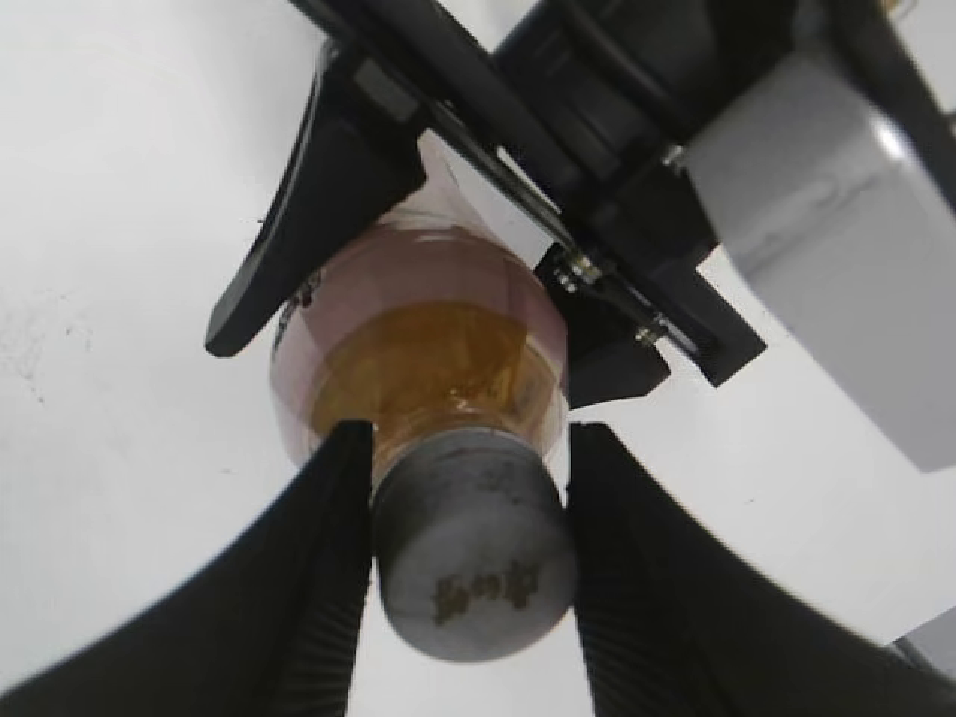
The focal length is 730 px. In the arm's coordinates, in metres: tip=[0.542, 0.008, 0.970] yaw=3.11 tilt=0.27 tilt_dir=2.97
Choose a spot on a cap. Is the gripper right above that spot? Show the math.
Cap: at (477, 565)
Where the gripper would land: (474, 484)
Offset right in the picture ≈ -0.006 m
Offset up in the picture ≈ 0.008 m (as if seen from straight overhead; perspective puts the point's pixel below the landing spot)
Picture right, in the arm's axes = (cos(yaw), sin(yaw)) = (cos(3.11), sin(3.11)) = (-1.000, 0.032)
Picture up, in the arm's axes = (-sin(yaw), cos(yaw)) = (-0.032, -1.000)
Move = offset right × picture right + offset up × picture up = -0.006 × (-1.000, 0.032) + 0.008 × (-0.032, -1.000) = (0.006, -0.008) m
Goal = tip + move = (0.542, 0.008) + (0.006, -0.008) = (0.548, 0.000) m
Length of the move = √(0.006² + (-0.008)²) = 0.010 m
Lined up (within 0.02 m)? 0.010 < 0.02, so yes
